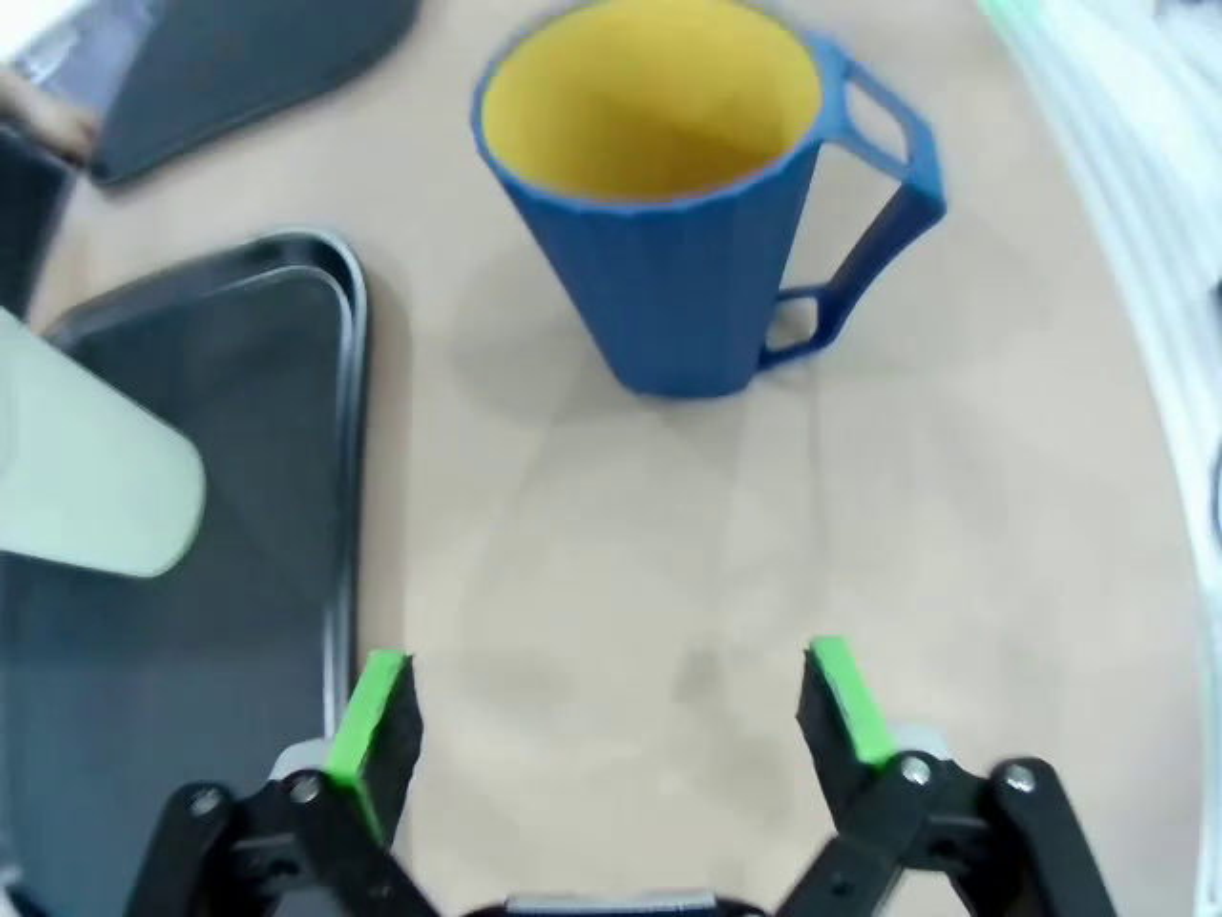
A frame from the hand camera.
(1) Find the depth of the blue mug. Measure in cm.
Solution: 19.1 centimetres.
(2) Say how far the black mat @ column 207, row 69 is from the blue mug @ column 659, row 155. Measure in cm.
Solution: 37.7 centimetres.
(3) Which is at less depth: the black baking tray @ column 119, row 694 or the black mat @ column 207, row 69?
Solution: The black baking tray.
